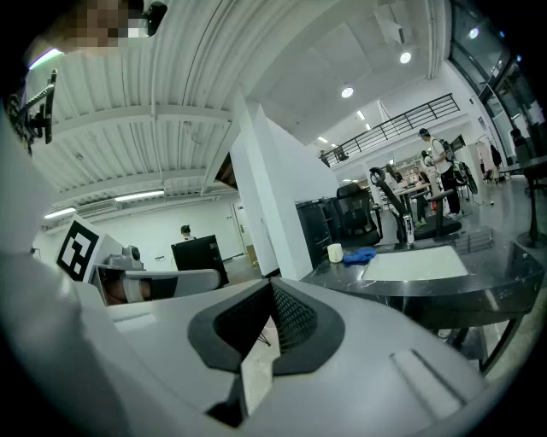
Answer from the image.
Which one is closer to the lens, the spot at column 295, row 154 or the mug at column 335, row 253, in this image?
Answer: The mug at column 335, row 253.
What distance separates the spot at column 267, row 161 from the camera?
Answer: 1.13 m.
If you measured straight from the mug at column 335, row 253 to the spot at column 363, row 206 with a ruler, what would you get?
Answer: 1.21 m.
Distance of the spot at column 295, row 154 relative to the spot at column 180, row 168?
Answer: 2.65 m.
